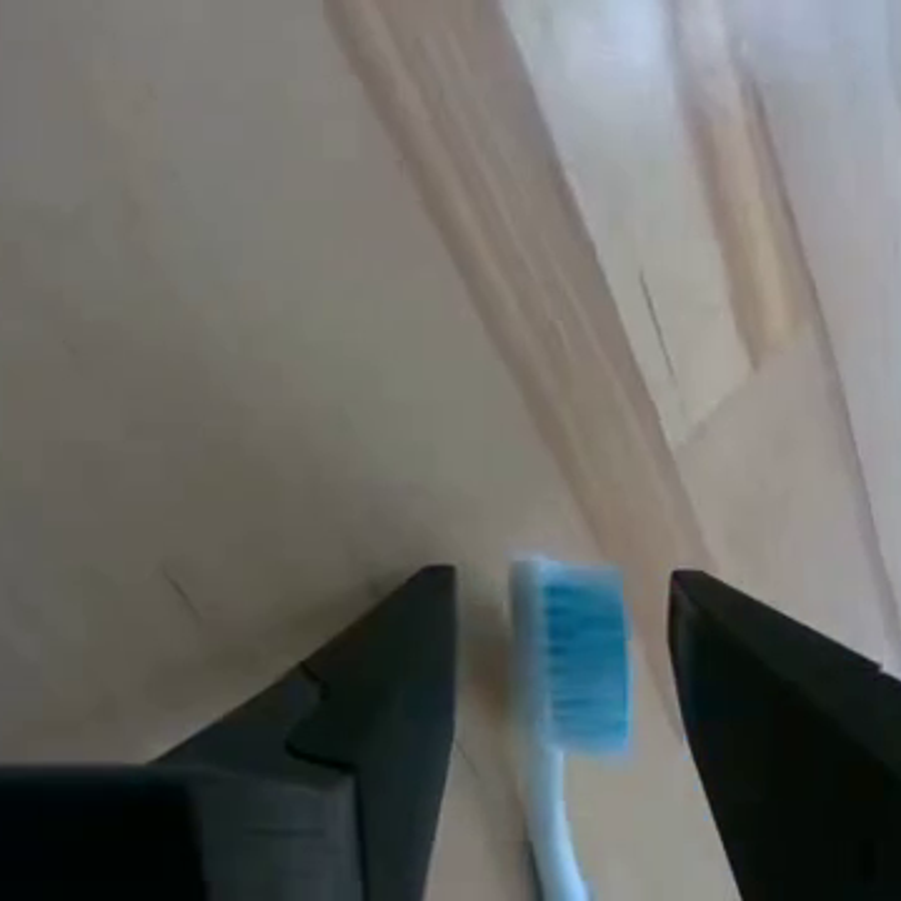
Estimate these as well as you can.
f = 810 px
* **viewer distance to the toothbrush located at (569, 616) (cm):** 11.5
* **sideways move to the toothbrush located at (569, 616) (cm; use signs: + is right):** 0.1
